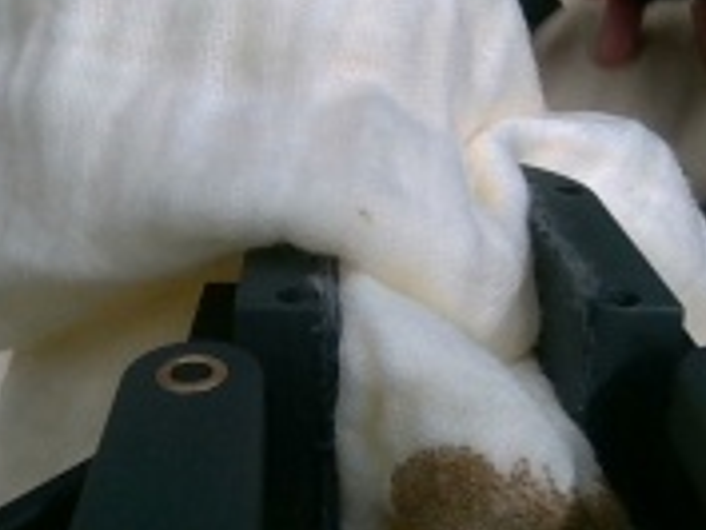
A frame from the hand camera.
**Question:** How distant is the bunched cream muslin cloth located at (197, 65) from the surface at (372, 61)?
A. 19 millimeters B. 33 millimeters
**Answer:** A

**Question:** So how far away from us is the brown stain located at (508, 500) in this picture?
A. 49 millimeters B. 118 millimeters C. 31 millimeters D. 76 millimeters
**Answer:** D

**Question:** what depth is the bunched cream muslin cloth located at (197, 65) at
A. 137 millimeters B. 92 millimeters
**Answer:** B

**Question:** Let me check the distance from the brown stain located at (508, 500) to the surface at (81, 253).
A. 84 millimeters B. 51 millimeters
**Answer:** B

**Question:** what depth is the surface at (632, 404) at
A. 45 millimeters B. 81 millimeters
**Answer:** B

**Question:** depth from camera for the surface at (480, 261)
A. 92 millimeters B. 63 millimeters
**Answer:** A

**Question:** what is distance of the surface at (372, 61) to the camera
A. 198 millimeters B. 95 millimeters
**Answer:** B

